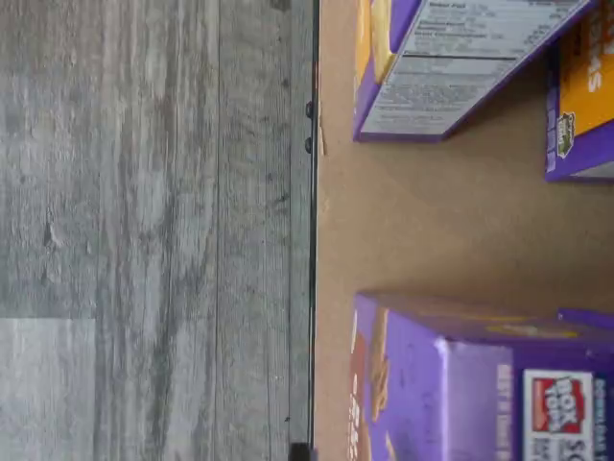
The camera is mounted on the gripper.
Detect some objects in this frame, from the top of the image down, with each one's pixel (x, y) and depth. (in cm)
purple cardboard box: [422, 66], 19.3 cm
purple cardboard box: [580, 96], 27.1 cm

